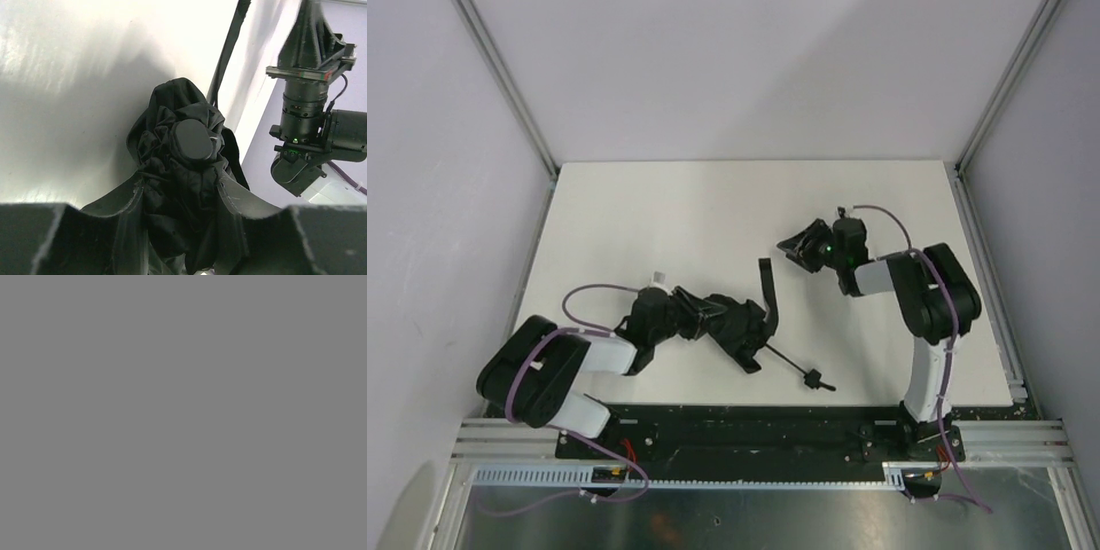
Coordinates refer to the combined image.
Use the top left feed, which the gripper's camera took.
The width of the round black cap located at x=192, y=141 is 1.6 centimetres.
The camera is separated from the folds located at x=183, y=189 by 9.8 centimetres.
